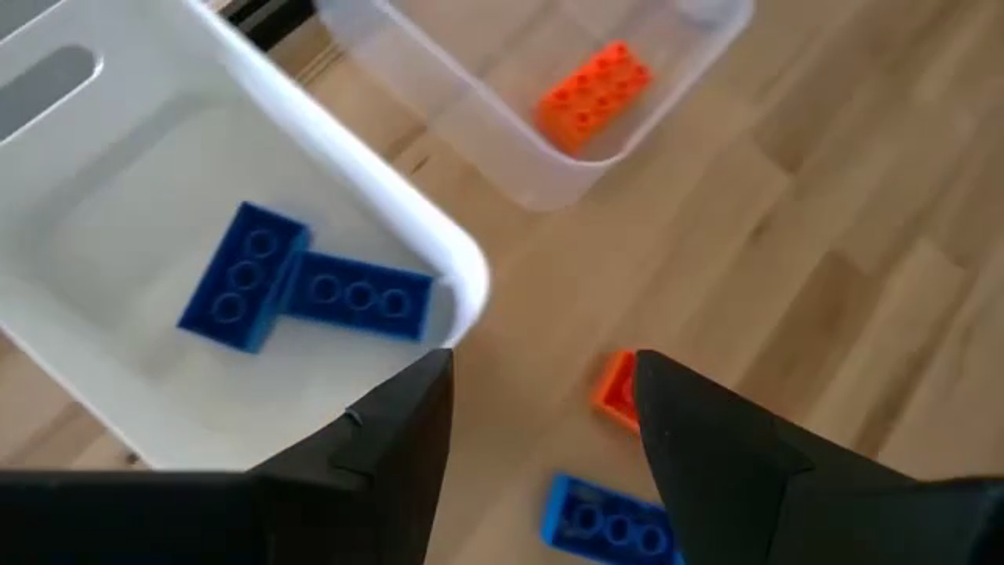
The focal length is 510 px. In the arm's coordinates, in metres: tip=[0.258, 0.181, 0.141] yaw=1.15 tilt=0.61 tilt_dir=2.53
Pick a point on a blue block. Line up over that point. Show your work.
Blue block: at (236, 306)
Spot straight below the gripper: (486, 401)
Gap right in the image: about -0.116 m
Gap up in the image: about 0.040 m
Image right, in the arm's axes = (cos(yaw), sin(yaw)) = (cos(1.15), sin(1.15)) = (0.408, 0.913)
Image up, in the arm's axes = (-sin(yaw), cos(yaw)) = (-0.913, 0.408)
Move = gap right * image right + gap up * image up = -0.116 * (0.408, 0.913) + 0.040 * (-0.913, 0.408) = (-0.084, -0.090) m
New position = tip + move = (0.258, 0.181) + (-0.084, -0.090) = (0.174, 0.091) m
Distance to move = sqrt((-0.084)^2 + (-0.090)^2) = 0.123 m
Lined up to begin with (within 0.02 m)? 0.123 >= 0.02, so no
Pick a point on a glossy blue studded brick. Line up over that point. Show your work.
Glossy blue studded brick: at (604, 526)
Spot straight below the gripper: (486, 401)
Gap right in the image: about 0.054 m
Gap up in the image: about -0.057 m
Image right, in the arm's axes = (cos(yaw), sin(yaw)) = (cos(1.15), sin(1.15)) = (0.408, 0.913)
Image up, in the arm's axes = (-sin(yaw), cos(yaw)) = (-0.913, 0.408)
Move = gap right * image right + gap up * image up = 0.054 * (0.408, 0.913) + (-0.057) * (-0.913, 0.408) = (0.074, 0.026) m
New position = tip + move = (0.258, 0.181) + (0.074, 0.026) = (0.332, 0.207) m
Distance to move = sqrt(0.074^2 + 0.026^2) = 0.078 m
Lined up to begin with (within 0.02 m)? 0.078 >= 0.02, so no
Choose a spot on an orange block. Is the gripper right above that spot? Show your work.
Orange block: at (584, 102)
Spot straight below the gripper: (486, 401)
Gap right in the image: about 0.051 m
Gap up in the image: about 0.159 m
Image right, in the arm's axes = (cos(yaw), sin(yaw)) = (cos(1.15), sin(1.15)) = (0.408, 0.913)
Image up, in the arm's axes = (-sin(yaw), cos(yaw)) = (-0.913, 0.408)
Move = gap right * image right + gap up * image up = 0.051 * (0.408, 0.913) + 0.159 * (-0.913, 0.408) = (-0.124, 0.111) m
New position = tip + move = (0.258, 0.181) + (-0.124, 0.111) = (0.134, 0.292) m
Distance to move = sqrt((-0.124)^2 + 0.111^2) = 0.166 m
Lined up (within 0.02 m)? 0.166 >= 0.02, so no
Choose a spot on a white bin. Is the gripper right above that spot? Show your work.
White bin: at (159, 126)
Spot straight below the gripper: (486, 401)
Gap right in the image: about -0.169 m
Gap up in the image: about 0.135 m
Image right, in the arm's axes = (cos(yaw), sin(yaw)) = (cos(1.15), sin(1.15)) = (0.408, 0.913)
Image up, in the arm's axes = (-sin(yaw), cos(yaw)) = (-0.913, 0.408)
Move = gap right * image right + gap up * image up = -0.169 * (0.408, 0.913) + 0.135 * (-0.913, 0.408) = (-0.192, -0.099) m
New position = tip + move = (0.258, 0.181) + (-0.192, -0.099) = (0.066, 0.082) m
Distance to move = sqrt((-0.192)^2 + (-0.099)^2) = 0.216 m
Lined up (within 0.02 m)? 0.216 >= 0.02, so no
